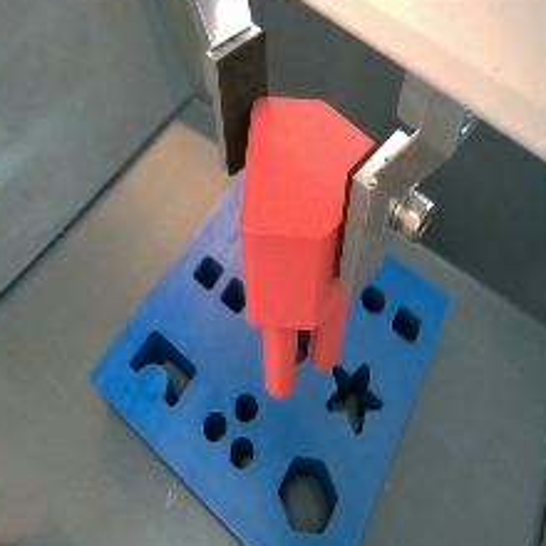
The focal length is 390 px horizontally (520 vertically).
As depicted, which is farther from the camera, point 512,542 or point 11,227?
point 11,227

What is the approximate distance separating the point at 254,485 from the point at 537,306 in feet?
1.04

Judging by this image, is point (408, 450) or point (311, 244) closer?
point (311, 244)

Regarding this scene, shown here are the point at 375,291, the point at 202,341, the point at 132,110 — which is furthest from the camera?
the point at 132,110

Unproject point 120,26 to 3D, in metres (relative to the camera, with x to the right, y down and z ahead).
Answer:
(-0.189, -0.229, 0.481)

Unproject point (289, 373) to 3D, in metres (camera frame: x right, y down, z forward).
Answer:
(0.008, 0.035, 0.179)

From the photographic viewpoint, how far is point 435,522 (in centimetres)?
31.9

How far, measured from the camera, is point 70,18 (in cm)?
44.9

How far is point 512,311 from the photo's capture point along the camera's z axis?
1.318ft

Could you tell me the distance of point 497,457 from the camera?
0.34 meters

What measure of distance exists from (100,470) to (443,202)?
0.38 m

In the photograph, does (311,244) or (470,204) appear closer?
(311,244)

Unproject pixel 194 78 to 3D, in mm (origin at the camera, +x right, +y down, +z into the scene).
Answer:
(-105, -196, 521)

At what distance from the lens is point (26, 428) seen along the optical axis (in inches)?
13.80

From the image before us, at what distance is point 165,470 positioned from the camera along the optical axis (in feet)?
1.10

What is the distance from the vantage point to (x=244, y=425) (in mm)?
303

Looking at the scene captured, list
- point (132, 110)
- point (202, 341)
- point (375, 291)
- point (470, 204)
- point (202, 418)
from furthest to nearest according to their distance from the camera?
point (132, 110) → point (470, 204) → point (375, 291) → point (202, 341) → point (202, 418)

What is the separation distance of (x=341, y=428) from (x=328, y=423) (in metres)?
0.01

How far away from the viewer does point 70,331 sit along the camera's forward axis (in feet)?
1.28

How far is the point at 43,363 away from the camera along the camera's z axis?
37.6 cm

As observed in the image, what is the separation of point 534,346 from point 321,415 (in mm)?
243

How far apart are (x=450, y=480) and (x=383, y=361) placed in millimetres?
102

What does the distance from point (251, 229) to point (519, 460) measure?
346 mm
